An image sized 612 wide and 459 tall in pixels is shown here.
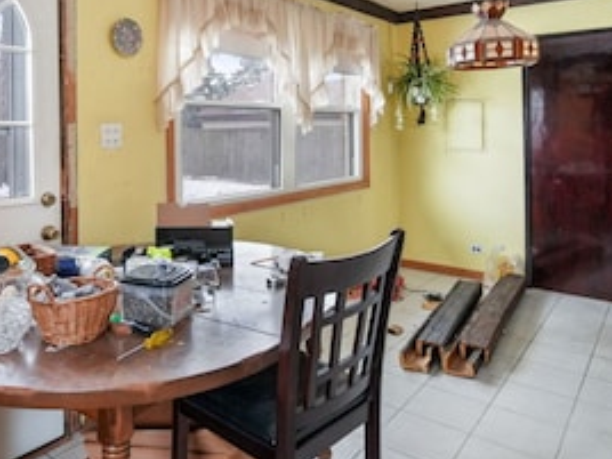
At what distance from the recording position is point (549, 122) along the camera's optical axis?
4.18 metres

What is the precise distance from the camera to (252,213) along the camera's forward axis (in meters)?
3.22

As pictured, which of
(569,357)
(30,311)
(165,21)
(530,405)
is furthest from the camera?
(569,357)

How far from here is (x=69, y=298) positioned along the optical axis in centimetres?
126

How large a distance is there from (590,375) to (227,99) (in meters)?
2.47

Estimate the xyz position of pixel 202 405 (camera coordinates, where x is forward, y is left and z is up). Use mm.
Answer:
(1555, 314, -472)

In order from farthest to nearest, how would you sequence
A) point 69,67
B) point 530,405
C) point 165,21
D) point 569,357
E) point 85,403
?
point 569,357, point 530,405, point 165,21, point 69,67, point 85,403

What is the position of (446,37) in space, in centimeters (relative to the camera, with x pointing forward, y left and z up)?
(446, -118, 172)

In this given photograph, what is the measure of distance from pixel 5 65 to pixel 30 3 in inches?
10.7

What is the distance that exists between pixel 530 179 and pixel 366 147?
1.29 meters

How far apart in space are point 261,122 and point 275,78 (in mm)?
302

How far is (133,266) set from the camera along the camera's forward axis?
4.90 feet

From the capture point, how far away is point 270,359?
1.33m

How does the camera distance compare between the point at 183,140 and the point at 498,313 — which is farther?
the point at 498,313

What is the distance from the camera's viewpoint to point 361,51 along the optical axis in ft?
13.2

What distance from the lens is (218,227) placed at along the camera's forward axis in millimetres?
1984

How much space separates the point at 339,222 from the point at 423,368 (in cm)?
133

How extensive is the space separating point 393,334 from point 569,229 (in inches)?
69.1

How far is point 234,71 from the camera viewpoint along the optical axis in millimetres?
3062

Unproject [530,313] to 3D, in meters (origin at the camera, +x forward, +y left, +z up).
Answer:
(4.02, -1.51, -0.51)

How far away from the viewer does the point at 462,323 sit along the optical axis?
352cm

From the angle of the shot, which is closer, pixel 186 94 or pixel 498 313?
pixel 186 94

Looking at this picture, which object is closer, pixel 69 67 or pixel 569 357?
pixel 69 67
